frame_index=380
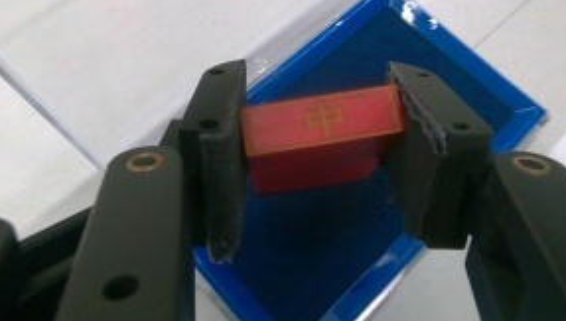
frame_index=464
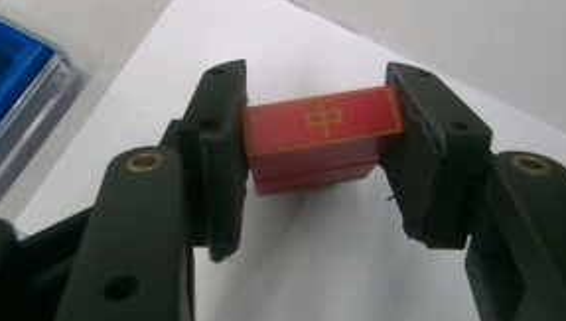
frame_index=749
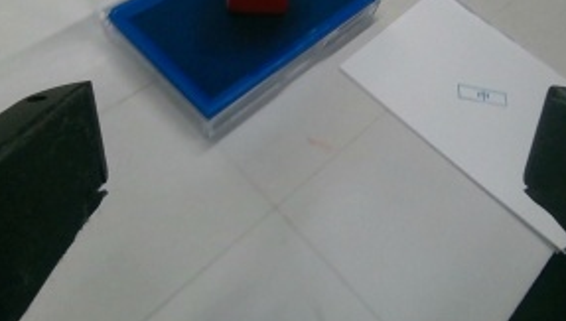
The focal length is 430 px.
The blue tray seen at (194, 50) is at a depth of 21.7 centimetres.
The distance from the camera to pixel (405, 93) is 24.1 centimetres.
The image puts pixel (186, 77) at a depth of 20.9 centimetres.
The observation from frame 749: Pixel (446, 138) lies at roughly 23.1 centimetres from the camera.
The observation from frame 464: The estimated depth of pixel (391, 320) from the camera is 12.5 centimetres.
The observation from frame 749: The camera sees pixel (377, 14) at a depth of 26.7 centimetres.
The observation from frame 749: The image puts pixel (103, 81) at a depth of 21.8 centimetres.
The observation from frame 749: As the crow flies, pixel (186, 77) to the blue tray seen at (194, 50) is 1.8 centimetres.
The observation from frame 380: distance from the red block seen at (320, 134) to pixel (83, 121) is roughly 12.7 centimetres
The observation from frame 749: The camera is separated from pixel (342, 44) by 25.1 centimetres.
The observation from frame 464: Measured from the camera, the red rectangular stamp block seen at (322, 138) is 7.8 centimetres away.
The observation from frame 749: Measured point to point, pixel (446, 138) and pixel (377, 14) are 9.3 centimetres apart.
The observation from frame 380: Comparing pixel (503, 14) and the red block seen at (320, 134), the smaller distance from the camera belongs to the red block seen at (320, 134).
